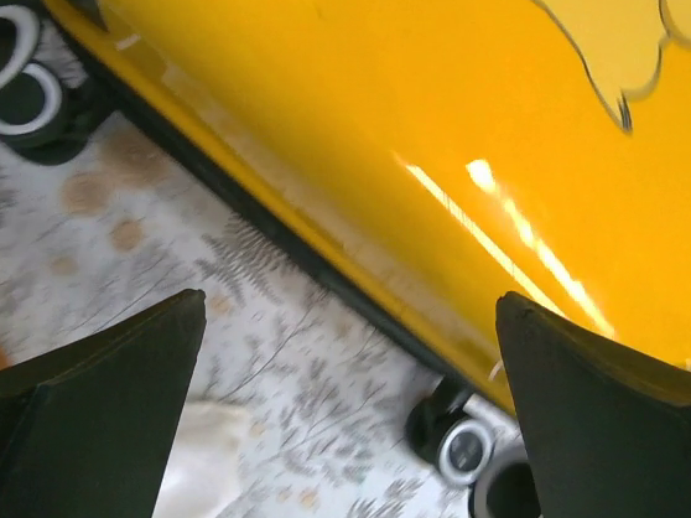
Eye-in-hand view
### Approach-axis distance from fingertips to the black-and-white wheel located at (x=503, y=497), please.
7 millimetres

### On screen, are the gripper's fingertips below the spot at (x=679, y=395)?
no

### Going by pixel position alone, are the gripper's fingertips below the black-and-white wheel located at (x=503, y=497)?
no

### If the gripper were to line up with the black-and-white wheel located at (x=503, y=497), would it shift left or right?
right

